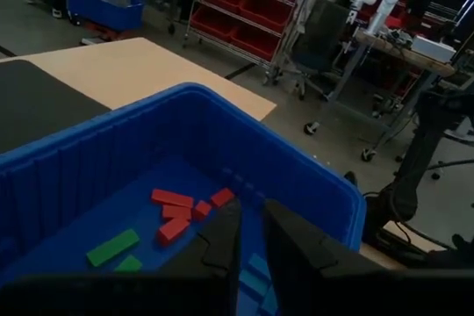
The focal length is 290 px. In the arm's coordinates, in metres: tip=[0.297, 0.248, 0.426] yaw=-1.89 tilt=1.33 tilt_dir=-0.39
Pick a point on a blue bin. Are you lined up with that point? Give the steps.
Blue bin: at (44, 201)
Where the gripper would land if it went straight down: below the picture
Error right in the picture ≈ -0.210 m
Error up in the picture ≈ 0.217 m
Picture right, in the arm's axes = (cos(yaw), sin(yaw)) = (cos(-1.89), sin(-1.89)) = (-0.314, -0.949)
Picture up, in the arm's axes = (-sin(yaw), cos(yaw)) = (0.949, -0.314)
Move = error right × picture right + error up × picture up = -0.210 × (-0.314, -0.949) + 0.217 × (0.949, -0.314) = (0.272, 0.131) m
Target = tip + move = (0.297, 0.248) + (0.272, 0.131) = (0.569, 0.379) m
Length of the move = √(0.272² + 0.131²) = 0.302 m
Lined up (within 0.02 m)? 0.302 ≥ 0.02, so no
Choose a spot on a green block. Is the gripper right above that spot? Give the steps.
Green block: at (125, 240)
Where the gripper would land if it went straight down: below the picture
Error right in the picture ≈ -0.099 m
Error up in the picture ≈ 0.252 m
Picture right, in the arm's axes = (cos(yaw), sin(yaw)) = (cos(-1.89), sin(-1.89)) = (-0.314, -0.949)
Picture up, in the arm's axes = (-sin(yaw), cos(yaw)) = (0.949, -0.314)
Move = error right × picture right + error up × picture up = -0.099 × (-0.314, -0.949) + 0.252 × (0.949, -0.314) = (0.270, 0.015) m
Target = tip + move = (0.297, 0.248) + (0.270, 0.015) = (0.567, 0.263) m
Length of the move = √(0.270² + 0.015²) = 0.270 m
Lined up (within 0.02 m)? 0.270 ≥ 0.02, so no
